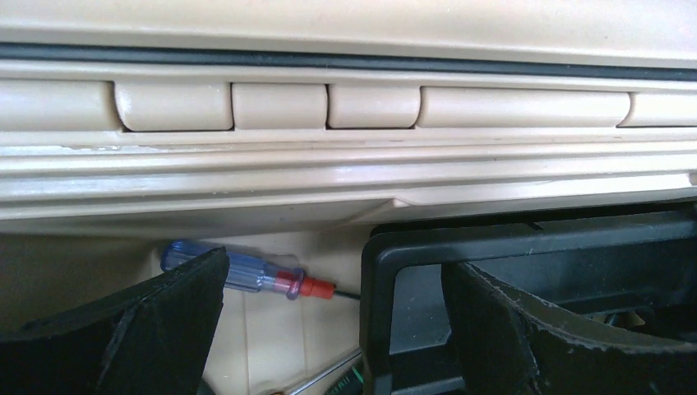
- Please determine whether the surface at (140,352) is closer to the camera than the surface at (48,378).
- no
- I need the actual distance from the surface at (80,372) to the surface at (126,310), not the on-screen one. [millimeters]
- 18 mm
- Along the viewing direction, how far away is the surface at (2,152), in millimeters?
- 75 mm
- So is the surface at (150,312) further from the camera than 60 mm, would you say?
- yes
